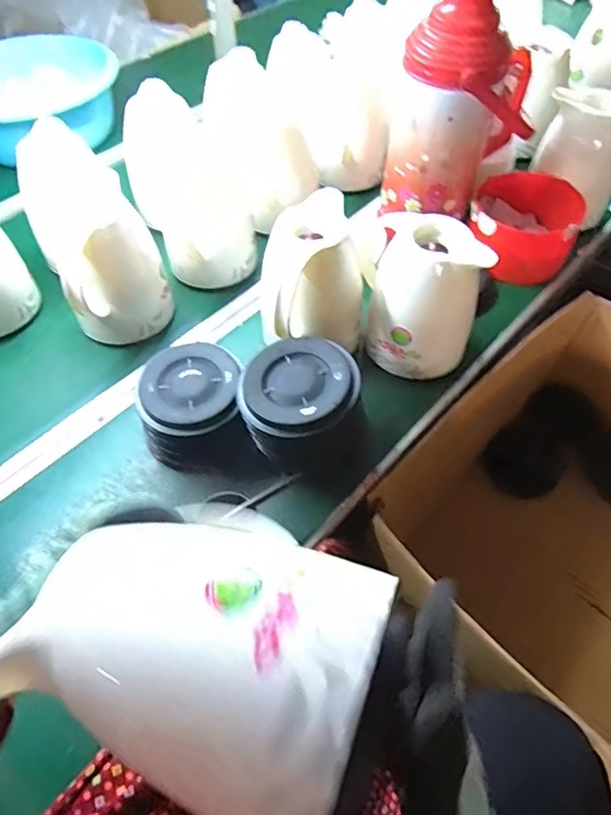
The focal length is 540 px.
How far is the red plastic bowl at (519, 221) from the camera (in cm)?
95.7
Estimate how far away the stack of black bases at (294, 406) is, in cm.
68.6
